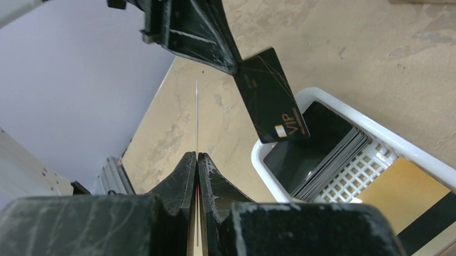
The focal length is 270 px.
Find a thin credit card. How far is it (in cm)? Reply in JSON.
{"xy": [262, 82], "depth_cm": 24.3}
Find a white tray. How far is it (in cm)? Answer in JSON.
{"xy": [388, 146], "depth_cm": 21.0}
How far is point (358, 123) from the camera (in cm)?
22.0
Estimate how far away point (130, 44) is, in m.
0.74
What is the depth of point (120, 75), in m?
0.75
